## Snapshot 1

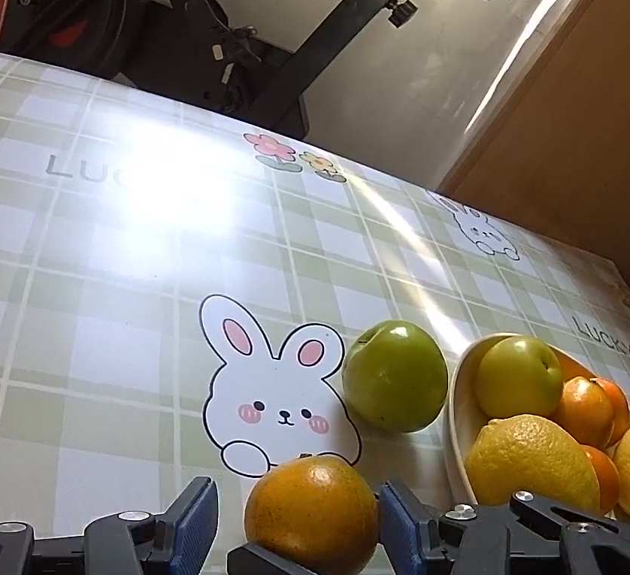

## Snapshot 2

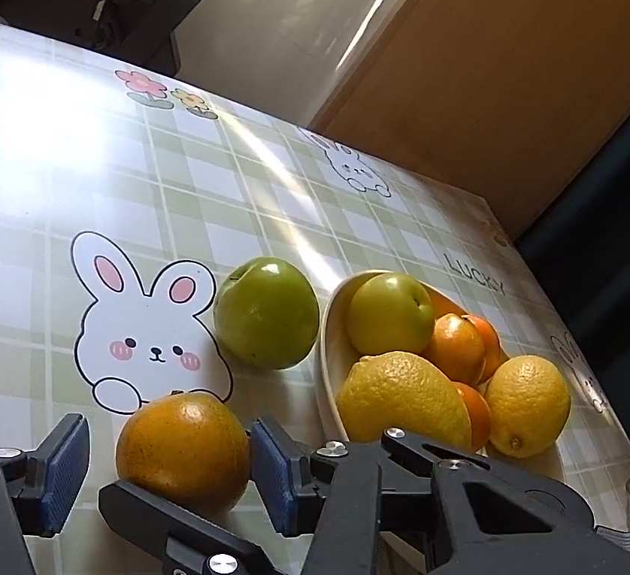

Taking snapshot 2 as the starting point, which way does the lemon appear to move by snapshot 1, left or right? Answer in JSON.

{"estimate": "right"}

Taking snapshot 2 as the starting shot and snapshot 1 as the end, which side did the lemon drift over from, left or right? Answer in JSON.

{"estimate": "left"}

